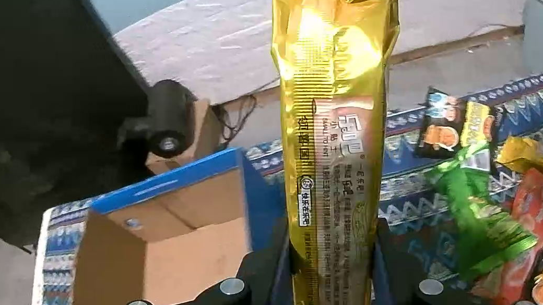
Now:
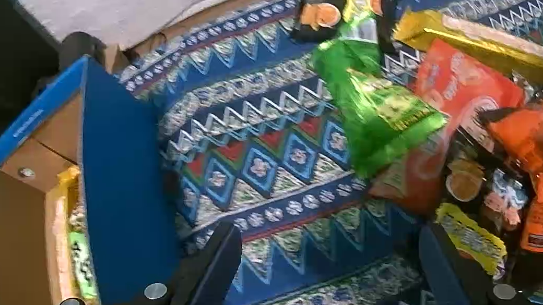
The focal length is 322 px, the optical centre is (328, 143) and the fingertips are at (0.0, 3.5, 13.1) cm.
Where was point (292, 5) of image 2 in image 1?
[414, 121]
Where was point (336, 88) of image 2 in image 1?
[457, 210]
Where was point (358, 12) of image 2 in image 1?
[473, 137]
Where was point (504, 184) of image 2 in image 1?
out of view
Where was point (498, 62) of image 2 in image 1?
out of view
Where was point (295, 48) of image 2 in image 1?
[415, 161]
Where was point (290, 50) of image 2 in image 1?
[411, 162]
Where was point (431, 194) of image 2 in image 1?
[515, 296]
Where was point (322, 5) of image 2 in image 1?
[444, 128]
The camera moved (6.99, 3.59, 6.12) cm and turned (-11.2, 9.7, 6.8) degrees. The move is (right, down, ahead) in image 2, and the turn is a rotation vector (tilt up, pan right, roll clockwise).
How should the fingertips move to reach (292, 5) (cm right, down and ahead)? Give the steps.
Same point in image 1: (414, 121)
Lens distortion: too large to triangulate
Estimated depth ≈ 32.2 cm
Right of the camera ≈ -3.9 cm
Down from the camera ≈ -14.8 cm
Offset = (right, down, depth) - fingertips = (-3.9, -14.8, 32.2) - (0.0, 3.5, 13.1) = (-3.9, -18.3, 19.1) cm
Would closing now pinch that exact spot? no
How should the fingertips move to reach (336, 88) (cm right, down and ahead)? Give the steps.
Same point in image 1: (457, 210)
Lens distortion: too large to triangulate
Estimated depth ≈ 24.1 cm
Right of the camera = (x - centre x) × depth / focal length = (336 - 328) × 24.1 / 322 = 0.6 cm
Down from the camera = (y - centre y) × depth / focal length = (88 - 143) × 24.1 / 322 = -4.1 cm
Offset = (right, down, depth) - fingertips = (0.6, -4.1, 24.1) - (0.0, 3.5, 13.1) = (0.6, -7.6, 11.0) cm
Would closing now pinch that exact spot? no
